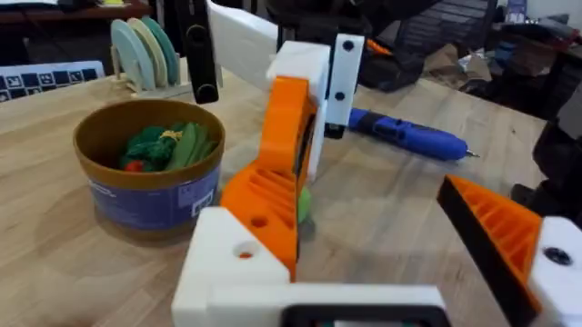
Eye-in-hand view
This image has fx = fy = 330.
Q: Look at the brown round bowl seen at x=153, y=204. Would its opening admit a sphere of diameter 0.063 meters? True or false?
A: True
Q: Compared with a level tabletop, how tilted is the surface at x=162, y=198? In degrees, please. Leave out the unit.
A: 87
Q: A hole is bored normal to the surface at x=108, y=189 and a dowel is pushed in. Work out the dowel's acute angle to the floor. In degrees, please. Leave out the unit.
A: 4
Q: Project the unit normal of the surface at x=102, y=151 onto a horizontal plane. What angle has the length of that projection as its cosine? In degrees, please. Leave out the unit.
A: 14
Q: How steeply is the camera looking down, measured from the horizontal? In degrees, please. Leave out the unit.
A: 35
